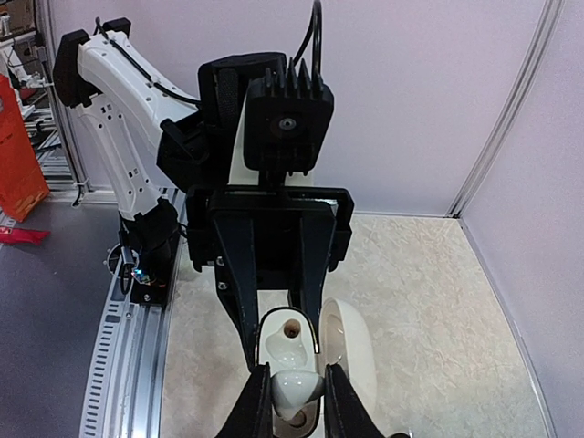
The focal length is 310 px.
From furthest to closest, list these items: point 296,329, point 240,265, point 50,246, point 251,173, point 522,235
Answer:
point 522,235, point 50,246, point 251,173, point 240,265, point 296,329

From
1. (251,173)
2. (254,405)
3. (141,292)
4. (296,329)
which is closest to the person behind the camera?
(254,405)

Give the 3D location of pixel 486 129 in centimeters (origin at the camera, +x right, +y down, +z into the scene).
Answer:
(48.8, -22.3, 66.0)

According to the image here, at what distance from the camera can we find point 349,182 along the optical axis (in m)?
0.739

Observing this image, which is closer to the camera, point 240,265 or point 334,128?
point 240,265

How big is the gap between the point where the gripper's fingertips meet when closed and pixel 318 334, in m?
0.026

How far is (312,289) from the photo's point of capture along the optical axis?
142mm

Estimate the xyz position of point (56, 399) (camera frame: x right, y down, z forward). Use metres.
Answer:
(-0.377, 0.288, 0.334)

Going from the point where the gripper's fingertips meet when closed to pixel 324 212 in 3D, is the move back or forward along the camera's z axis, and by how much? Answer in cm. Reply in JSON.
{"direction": "forward", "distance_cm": 7.7}

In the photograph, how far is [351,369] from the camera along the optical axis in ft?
0.292

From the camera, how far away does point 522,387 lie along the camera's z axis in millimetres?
448

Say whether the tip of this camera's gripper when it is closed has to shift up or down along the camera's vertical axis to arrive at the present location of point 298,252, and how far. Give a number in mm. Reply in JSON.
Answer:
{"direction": "up", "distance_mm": 35}

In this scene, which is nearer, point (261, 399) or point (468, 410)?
point (261, 399)

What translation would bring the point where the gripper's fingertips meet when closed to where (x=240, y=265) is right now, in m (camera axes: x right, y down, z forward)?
(-0.026, -0.030, 0.052)

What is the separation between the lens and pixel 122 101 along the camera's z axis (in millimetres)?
289

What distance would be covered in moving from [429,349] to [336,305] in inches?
20.20

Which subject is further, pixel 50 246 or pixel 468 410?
pixel 50 246

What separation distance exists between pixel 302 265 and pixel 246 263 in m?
0.027

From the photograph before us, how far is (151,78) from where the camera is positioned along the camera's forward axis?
0.959 ft

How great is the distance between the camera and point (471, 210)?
78.6cm

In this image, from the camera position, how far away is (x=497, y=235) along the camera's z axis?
26.44 inches

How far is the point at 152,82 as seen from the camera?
0.951 feet

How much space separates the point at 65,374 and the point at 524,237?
37.54 inches

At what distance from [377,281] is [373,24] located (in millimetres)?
502

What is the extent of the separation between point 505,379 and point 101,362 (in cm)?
74.5

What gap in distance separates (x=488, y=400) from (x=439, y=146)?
57.4 cm

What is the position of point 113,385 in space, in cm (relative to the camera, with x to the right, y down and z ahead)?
(-28.0, 26.2, 38.1)
